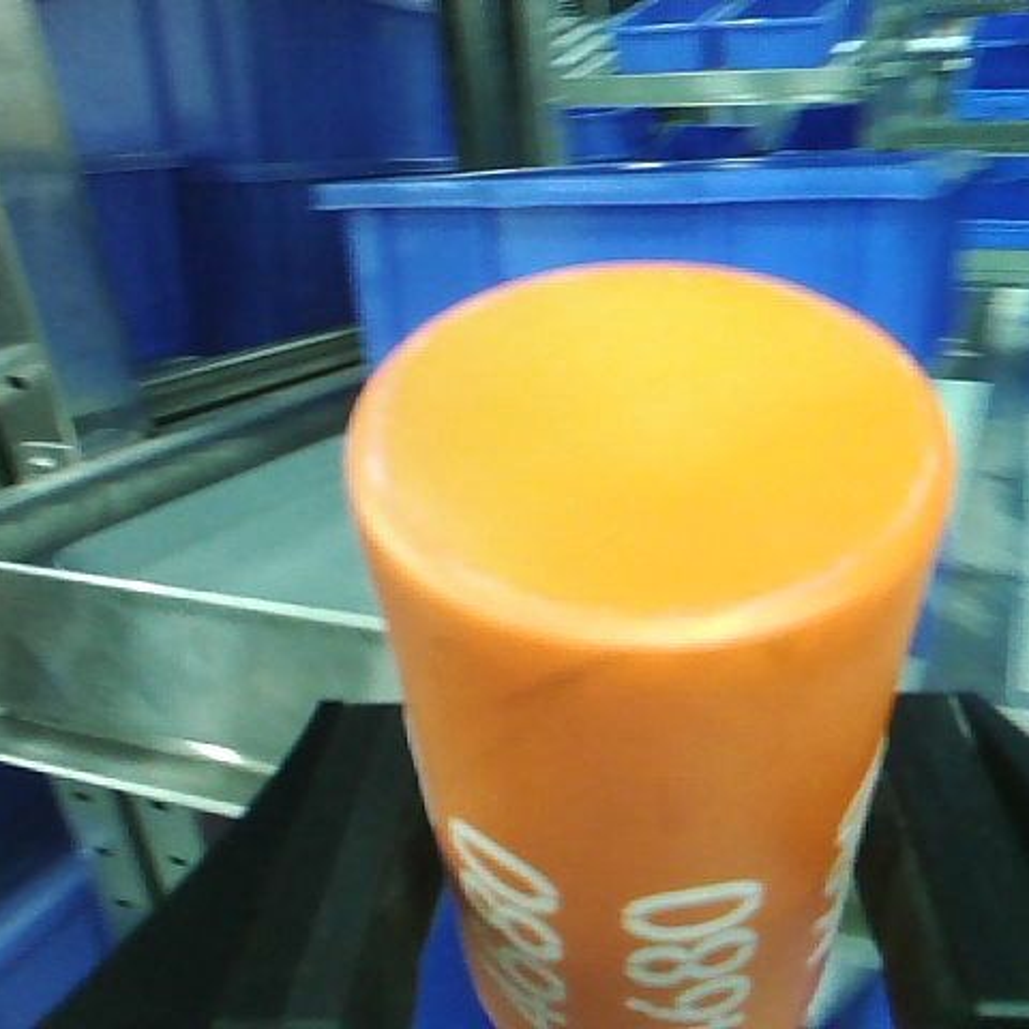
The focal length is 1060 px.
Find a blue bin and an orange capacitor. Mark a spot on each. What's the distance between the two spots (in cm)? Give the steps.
Blue bin: at (856, 226), depth ≈ 53.1 cm
Orange capacitor: at (650, 487), depth ≈ 8.1 cm
Offset in the image plane ≈ 16.8 cm
Depth offset = 53.1 - 8.1 = 45.0 cm
Straight-line distance = √(offset in the image plane² + depth offset²) = √(16.8² + 45.0²) = 48.0 cm
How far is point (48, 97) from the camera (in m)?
0.517
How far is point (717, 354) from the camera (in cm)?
9.3
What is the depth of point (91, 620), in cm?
44.6
